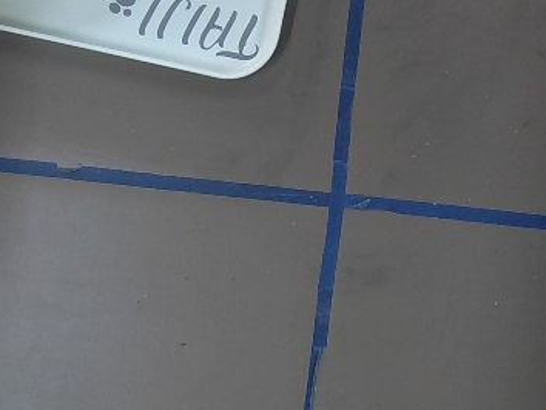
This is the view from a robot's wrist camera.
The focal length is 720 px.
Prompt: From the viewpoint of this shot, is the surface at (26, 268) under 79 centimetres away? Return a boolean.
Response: True

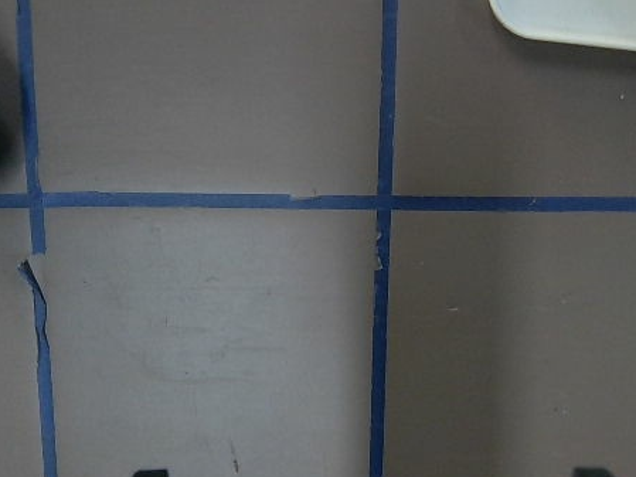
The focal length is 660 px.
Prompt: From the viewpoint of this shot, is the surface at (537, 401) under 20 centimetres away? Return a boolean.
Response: False

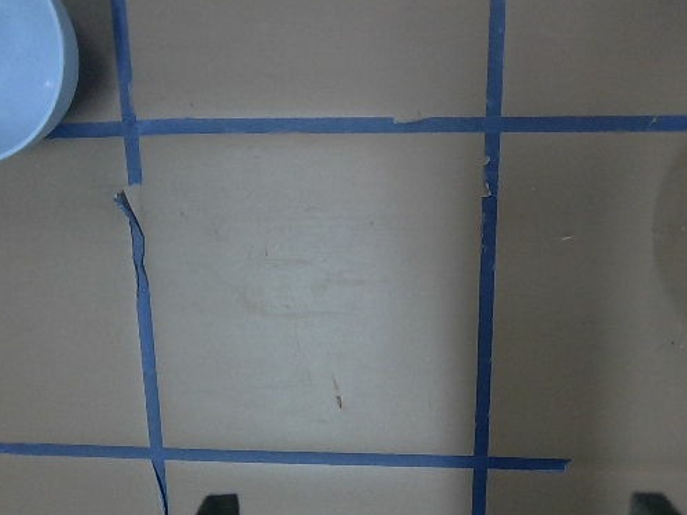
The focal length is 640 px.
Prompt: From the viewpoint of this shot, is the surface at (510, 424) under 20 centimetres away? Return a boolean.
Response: False

